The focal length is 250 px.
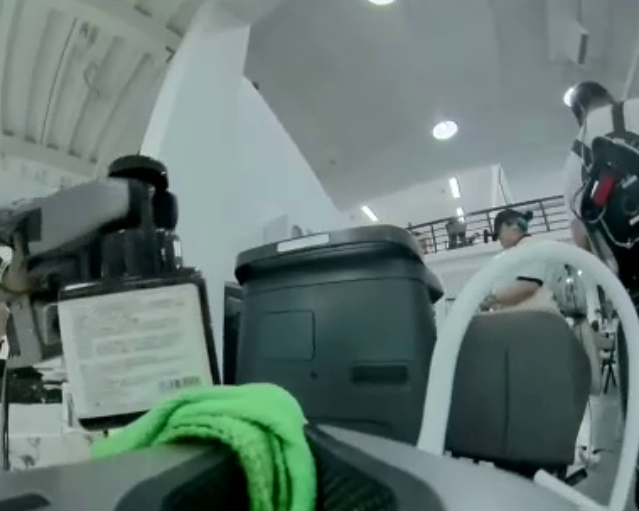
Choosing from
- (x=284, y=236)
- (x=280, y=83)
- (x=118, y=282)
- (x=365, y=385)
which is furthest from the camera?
(x=280, y=83)

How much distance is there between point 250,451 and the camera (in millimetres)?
69

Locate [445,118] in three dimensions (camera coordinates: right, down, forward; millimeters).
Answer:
(2413, -2652, 4556)

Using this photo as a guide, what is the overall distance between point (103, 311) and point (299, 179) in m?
3.08

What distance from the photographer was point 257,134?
257.1 centimetres

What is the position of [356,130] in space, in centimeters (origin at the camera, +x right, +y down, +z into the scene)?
(75.3, -247.7, 497.0)

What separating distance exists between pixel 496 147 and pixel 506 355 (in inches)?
235.92

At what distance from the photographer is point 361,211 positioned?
6.60m

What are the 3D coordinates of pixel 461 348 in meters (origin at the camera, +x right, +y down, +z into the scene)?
(0.376, 0.228, 0.598)

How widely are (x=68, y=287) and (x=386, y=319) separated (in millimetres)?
535

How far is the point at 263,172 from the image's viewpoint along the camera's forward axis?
8.191ft

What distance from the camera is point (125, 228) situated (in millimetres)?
107

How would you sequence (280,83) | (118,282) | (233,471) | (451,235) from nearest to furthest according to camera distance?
(233,471)
(118,282)
(280,83)
(451,235)

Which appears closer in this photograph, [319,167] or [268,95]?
[268,95]

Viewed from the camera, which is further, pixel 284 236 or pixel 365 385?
pixel 284 236

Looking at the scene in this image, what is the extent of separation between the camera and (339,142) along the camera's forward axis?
5231 mm

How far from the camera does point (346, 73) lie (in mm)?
3952

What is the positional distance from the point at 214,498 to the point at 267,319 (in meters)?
0.58

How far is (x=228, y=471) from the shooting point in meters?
0.06

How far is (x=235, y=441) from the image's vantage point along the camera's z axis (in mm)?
70

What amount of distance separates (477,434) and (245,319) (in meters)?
0.72

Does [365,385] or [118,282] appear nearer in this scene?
[118,282]

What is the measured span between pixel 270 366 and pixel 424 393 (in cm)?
36.0
